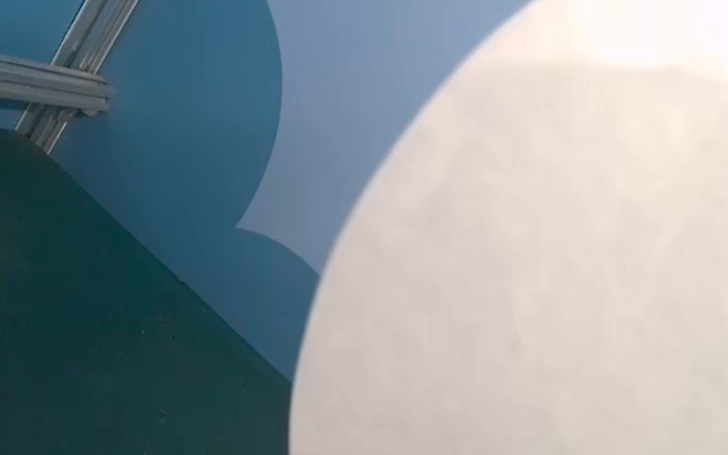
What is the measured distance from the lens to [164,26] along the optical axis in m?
0.69

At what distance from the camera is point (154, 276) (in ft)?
2.12

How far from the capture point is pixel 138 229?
72.4 centimetres

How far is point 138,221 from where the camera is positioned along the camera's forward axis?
72.4 centimetres

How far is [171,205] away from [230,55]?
0.17 meters

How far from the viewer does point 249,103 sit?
685mm

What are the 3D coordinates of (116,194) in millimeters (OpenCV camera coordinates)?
(-282, -32, 725)

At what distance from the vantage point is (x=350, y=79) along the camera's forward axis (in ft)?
2.17

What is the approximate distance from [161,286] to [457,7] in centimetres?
39.8

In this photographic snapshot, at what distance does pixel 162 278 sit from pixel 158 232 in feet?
0.28

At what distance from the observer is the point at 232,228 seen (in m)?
0.70

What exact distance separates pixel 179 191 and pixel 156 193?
1.11 inches

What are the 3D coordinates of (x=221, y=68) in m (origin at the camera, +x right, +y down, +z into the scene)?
(-0.152, -0.156, 0.686)

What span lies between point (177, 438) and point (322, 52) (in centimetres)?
38.5

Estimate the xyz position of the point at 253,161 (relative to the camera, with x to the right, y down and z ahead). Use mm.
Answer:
(-120, -64, 692)

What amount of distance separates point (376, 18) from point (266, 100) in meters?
0.14

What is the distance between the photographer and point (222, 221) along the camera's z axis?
27.80 inches

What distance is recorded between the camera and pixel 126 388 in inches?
19.43
